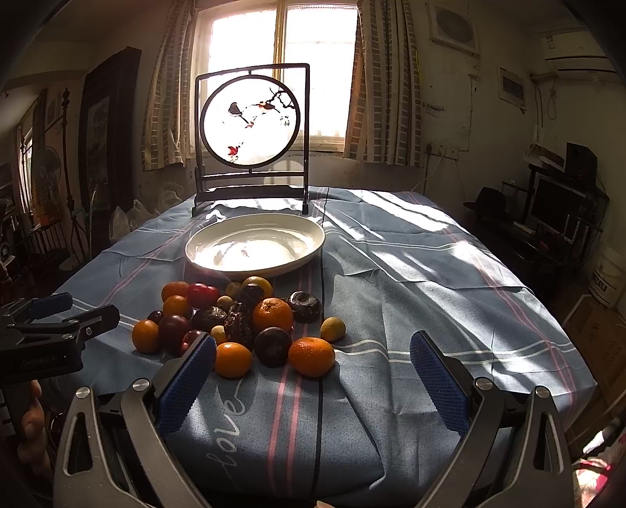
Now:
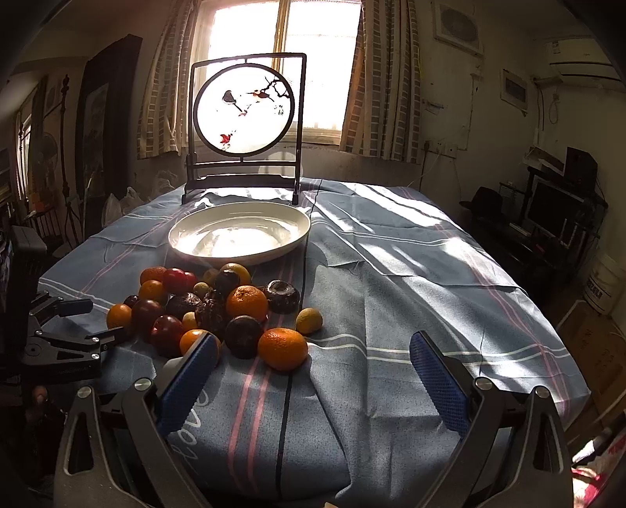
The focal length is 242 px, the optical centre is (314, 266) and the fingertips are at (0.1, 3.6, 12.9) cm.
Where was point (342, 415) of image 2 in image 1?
[374, 414]
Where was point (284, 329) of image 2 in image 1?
[312, 338]
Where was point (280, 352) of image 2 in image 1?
[311, 360]
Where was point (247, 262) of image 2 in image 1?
[267, 274]
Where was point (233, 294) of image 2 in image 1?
[259, 306]
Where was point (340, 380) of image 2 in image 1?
[368, 382]
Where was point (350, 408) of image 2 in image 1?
[379, 407]
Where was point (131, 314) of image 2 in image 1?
[158, 330]
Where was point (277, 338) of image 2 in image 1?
[308, 347]
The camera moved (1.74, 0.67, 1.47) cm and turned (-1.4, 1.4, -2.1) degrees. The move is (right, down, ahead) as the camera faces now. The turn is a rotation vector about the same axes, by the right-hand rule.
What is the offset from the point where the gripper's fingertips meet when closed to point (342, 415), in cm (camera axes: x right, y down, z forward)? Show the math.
Same point in image 1: (374, 414)
Lens distortion: too large to triangulate
Estimated depth: about 14.8 cm
Right of the camera: about 2.0 cm
Down from the camera: about 10.7 cm
From the fingertips = (right, down, depth) - fingertips = (2.0, 10.7, 14.8) - (0.1, 3.6, 12.9) = (1.9, 7.1, 1.9) cm
Is that point where the fingertips would close? no
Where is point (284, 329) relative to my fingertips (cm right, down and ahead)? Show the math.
Same point in image 1: (312, 338)
Lens distortion: small
Without the rotation = (312, 338) rotated by (1.4, -1.4, 2.1) degrees = (304, 331)
Parallax in x = 304 - 284 = 20 px
Pixels from centre = 304 - 314 = -10 px
Depth = (focal length * move right - pixels from centre * move ahead) / parallax = (242 * 1.74 - (-10) * 1.47) / 20 = (421.08 - (-14.7)) / 20 = 435.78 / 20 = 21.8 cm
Right of the camera: about -2.8 cm
Down from the camera: about 5.9 cm
From the fingertips = (right, down, depth) - fingertips = (-2.8, 5.9, 21.8) - (0.1, 3.6, 12.9) = (-2.9, 2.3, 8.9) cm
Is that point where the fingertips would close? no
